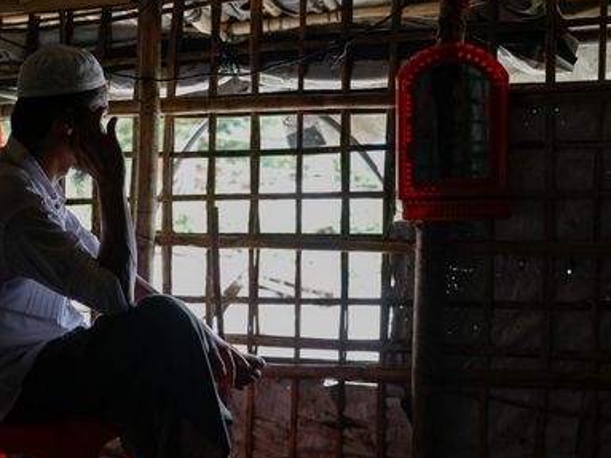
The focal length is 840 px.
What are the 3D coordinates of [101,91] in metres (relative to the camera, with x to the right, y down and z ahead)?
(-0.53, -0.36, 2.16)

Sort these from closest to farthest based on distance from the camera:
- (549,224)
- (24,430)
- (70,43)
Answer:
1. (24,430)
2. (549,224)
3. (70,43)

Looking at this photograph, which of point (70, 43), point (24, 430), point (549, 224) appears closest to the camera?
point (24, 430)

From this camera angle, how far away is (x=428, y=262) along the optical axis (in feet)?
9.89

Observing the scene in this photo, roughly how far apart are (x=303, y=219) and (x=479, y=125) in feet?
2.68

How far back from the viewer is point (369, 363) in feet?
10.6

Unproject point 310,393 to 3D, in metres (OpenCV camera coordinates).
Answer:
(0.02, 0.65, 3.29)

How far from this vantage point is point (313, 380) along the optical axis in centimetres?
328

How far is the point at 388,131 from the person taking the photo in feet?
10.9

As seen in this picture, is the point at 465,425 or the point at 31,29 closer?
the point at 465,425

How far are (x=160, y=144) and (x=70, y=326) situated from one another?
142 cm

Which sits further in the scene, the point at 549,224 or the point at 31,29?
the point at 31,29

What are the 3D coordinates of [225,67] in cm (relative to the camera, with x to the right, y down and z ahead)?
(-34, -68, 358)

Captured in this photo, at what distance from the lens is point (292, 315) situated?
131 inches

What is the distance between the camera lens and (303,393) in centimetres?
329

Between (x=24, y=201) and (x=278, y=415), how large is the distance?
1700 millimetres

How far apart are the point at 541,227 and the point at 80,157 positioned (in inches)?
66.0

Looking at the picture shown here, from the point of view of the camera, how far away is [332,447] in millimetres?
3250

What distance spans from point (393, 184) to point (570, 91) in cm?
70

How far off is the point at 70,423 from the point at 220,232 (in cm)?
159

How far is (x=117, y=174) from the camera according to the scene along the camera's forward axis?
204cm

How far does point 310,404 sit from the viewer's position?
10.8ft
